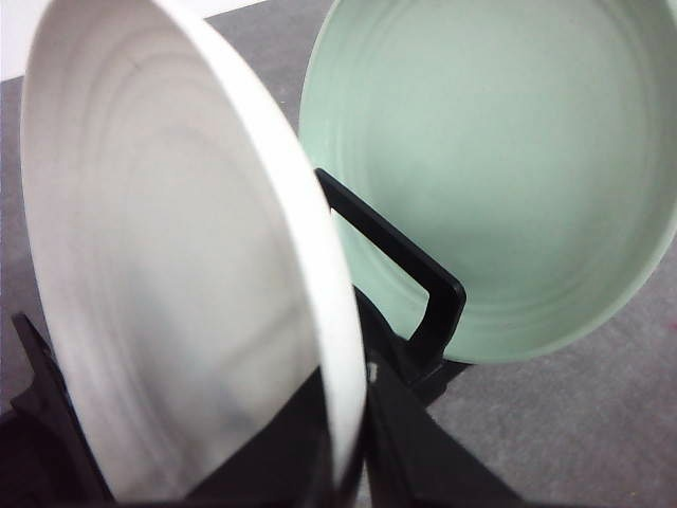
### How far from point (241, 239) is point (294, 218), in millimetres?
roughly 63 millimetres

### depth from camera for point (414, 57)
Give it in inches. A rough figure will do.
roughly 10 inches

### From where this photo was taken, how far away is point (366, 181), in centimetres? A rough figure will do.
roughly 29 centimetres

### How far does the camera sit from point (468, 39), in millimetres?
roughly 226 millimetres

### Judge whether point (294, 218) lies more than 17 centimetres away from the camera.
no

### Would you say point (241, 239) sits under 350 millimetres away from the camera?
yes

